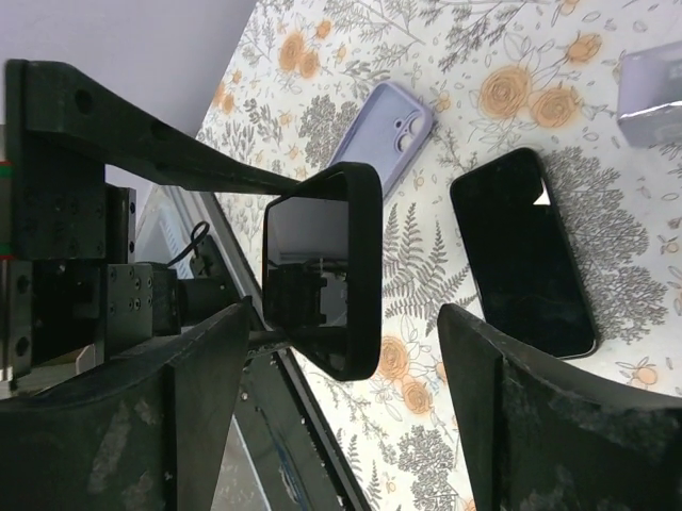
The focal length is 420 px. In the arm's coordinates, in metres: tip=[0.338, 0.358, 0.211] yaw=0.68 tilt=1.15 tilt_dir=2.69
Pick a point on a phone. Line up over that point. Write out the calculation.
Phone: pixel (524, 270)
Going straight down, the gripper lands at: (340, 314)
Offset right in the image ~ -0.004 m
Offset up in the image ~ 0.025 m
Image right, in the arm's axes = (cos(yaw), sin(yaw)) = (cos(0.68), sin(0.68)) = (0.778, 0.629)
Image up, in the arm's axes = (-sin(yaw), cos(yaw)) = (-0.629, 0.778)
Move = offset right * image right + offset up * image up = -0.004 * (0.778, 0.629) + 0.025 * (-0.629, 0.778) = (-0.019, 0.017) m
New position = tip + move = (0.338, 0.358) + (-0.019, 0.017) = (0.319, 0.375) m
Length of the move = sqrt((-0.019)**2 + 0.017**2) = 0.025 m
Already lined up (within 0.02 m)? 0.025 >= 0.02, so no
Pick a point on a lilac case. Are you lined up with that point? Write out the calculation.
Lilac case: pixel (389, 130)
Going straight down, the gripper lands at: (340, 314)
Offset right in the image ~ -0.119 m, after correcting for the viewing angle (in raw pixels, the point is right of the landing spot)
Offset up in the image ~ 0.161 m
Image right, in the arm's axes = (cos(yaw), sin(yaw)) = (cos(0.68), sin(0.68)) = (0.778, 0.629)
Image up, in the arm's axes = (-sin(yaw), cos(yaw)) = (-0.629, 0.778)
Move = offset right * image right + offset up * image up = -0.119 * (0.778, 0.629) + 0.161 * (-0.629, 0.778) = (-0.194, 0.050) m
New position = tip + move = (0.338, 0.358) + (-0.194, 0.050) = (0.144, 0.408) m
Length of the move = sqrt((-0.194)**2 + 0.050**2) = 0.200 m
Lined up (within 0.02 m)? 0.200 >= 0.02, so no
